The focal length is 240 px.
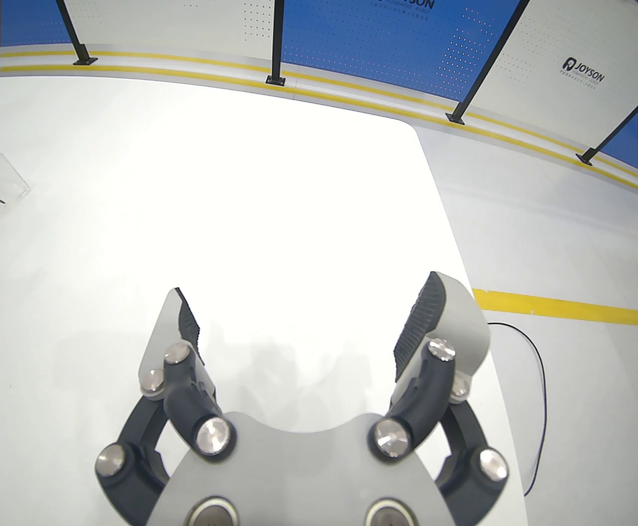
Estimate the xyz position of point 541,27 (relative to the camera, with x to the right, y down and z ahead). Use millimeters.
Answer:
(1573, -1596, 1425)

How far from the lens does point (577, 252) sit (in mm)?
1330

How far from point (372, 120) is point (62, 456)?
0.517 metres

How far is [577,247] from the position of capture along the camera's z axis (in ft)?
4.465

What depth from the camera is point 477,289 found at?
1138 mm

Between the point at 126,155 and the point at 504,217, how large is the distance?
5.862 ft

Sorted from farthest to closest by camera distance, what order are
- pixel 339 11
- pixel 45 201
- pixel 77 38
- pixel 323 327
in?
pixel 77 38 > pixel 339 11 > pixel 45 201 > pixel 323 327

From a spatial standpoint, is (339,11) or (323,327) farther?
(339,11)

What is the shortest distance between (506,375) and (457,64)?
2016mm

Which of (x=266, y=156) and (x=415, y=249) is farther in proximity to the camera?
(x=266, y=156)

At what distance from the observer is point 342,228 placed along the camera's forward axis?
258 millimetres

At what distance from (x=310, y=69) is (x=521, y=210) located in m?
1.717

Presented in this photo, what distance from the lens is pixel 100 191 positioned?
24.7 centimetres

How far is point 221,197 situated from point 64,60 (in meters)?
2.644

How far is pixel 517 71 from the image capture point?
1.677 m

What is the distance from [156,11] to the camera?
4.502ft

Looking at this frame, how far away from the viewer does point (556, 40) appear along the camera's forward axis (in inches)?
57.54

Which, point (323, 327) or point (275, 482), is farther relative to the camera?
point (323, 327)

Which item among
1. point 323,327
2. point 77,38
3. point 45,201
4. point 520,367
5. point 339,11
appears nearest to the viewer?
point 323,327

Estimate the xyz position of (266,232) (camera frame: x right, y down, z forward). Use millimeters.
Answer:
(-45, -26, 243)

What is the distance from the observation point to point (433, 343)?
0.238 feet

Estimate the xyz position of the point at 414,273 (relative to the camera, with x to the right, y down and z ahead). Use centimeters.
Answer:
(9.9, 1.4, 23.7)

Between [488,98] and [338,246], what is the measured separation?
8.195 ft
